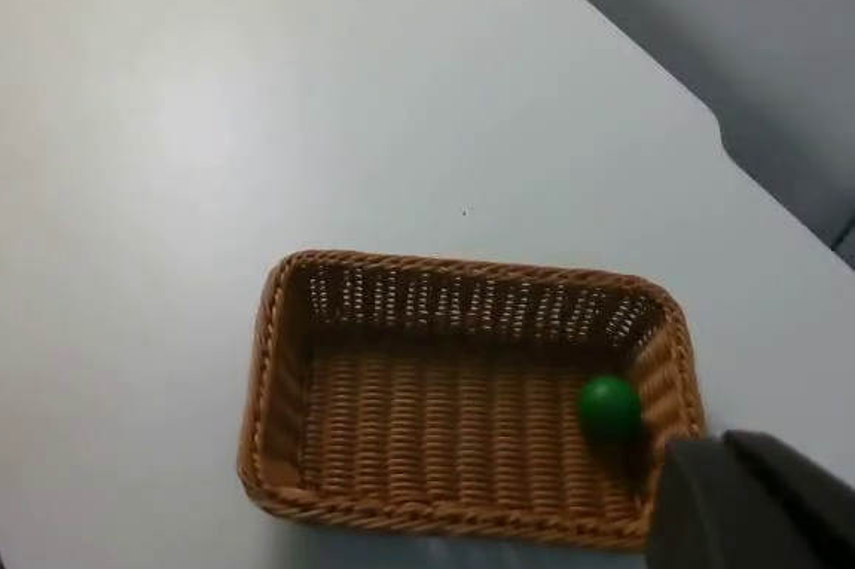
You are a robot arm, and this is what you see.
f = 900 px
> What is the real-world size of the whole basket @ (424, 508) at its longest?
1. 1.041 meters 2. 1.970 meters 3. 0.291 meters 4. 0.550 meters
3
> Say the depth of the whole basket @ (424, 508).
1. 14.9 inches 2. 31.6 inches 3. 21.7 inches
3
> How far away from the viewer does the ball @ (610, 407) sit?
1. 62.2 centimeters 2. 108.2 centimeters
1
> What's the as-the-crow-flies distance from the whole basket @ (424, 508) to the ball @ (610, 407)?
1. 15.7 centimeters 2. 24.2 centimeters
1
